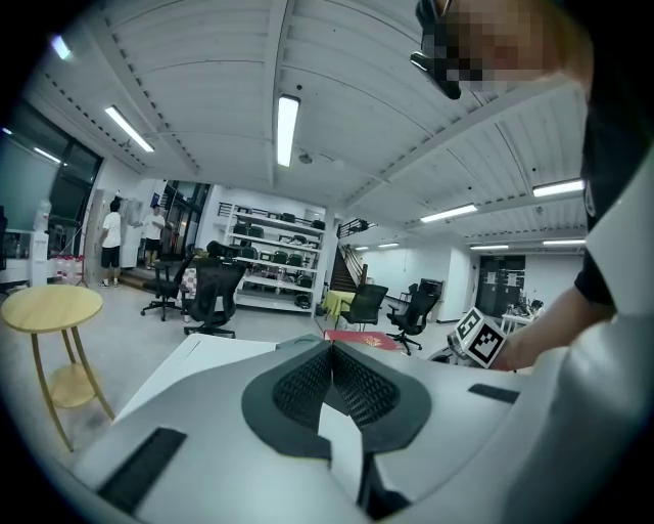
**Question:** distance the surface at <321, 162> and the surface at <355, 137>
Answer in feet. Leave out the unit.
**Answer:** 2.7

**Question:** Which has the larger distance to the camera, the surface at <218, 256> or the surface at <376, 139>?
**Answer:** surface at <376, 139>

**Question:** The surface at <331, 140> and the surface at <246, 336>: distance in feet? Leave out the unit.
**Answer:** 9.9

